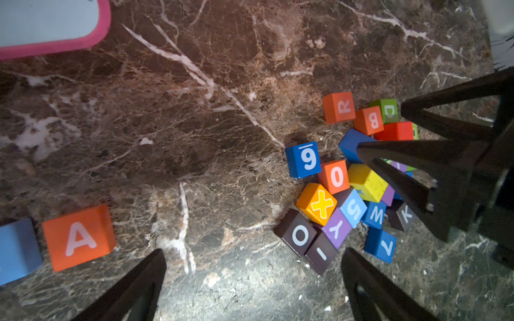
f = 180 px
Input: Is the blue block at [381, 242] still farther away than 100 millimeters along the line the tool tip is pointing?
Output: No
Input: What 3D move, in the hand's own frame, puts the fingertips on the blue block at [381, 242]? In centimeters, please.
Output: The gripper should go 15.1 centimeters to the right, 9.2 centimeters down and 8.2 centimeters forward.
